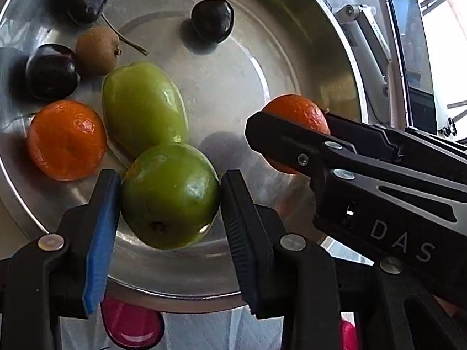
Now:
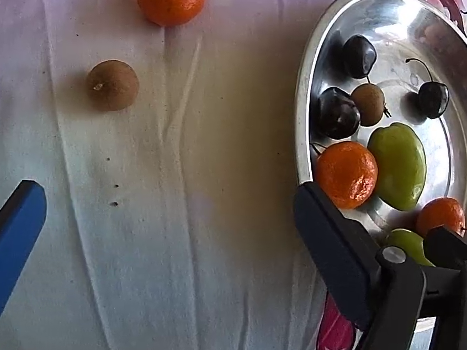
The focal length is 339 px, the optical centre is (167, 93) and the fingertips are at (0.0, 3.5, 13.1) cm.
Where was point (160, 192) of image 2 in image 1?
out of view
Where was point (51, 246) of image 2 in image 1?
out of view
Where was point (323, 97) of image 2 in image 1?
[31, 59]
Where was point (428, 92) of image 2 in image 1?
[201, 13]
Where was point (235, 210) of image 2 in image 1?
out of view
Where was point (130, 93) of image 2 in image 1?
out of view
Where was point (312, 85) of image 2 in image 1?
[18, 51]
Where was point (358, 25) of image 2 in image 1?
out of view
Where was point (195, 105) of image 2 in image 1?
out of view
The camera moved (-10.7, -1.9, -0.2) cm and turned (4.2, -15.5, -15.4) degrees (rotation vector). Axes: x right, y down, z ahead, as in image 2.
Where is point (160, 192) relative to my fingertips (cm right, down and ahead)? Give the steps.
Same point in image 1: out of view, so can't triangulate
Depth ≈ 15.7 cm
Right of the camera = (x - centre x) * depth / focal length = (160 - 167) * 15.7 / 339 = -0.3 cm
Down from the camera = (y - centre y) * depth / focal length = (192 - 93) * 15.7 / 339 = 4.6 cm
From the fingertips = (right, down, depth) - fingertips = (-0.3, 4.6, 15.7) - (0.0, 3.5, 13.1) = (-0.3, 1.1, 2.6) cm
Between the fingers? no
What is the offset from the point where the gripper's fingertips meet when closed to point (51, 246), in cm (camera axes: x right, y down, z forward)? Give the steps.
Same point in image 1: out of view, so can't triangulate
Depth ≈ 13.9 cm
Right of the camera ≈ -5.4 cm
Down from the camera ≈ 7.1 cm
From the fingertips = (right, down, depth) - fingertips = (-5.4, 7.1, 13.9) - (0.0, 3.5, 13.1) = (-5.4, 3.6, 0.8) cm
Between the fingers? no
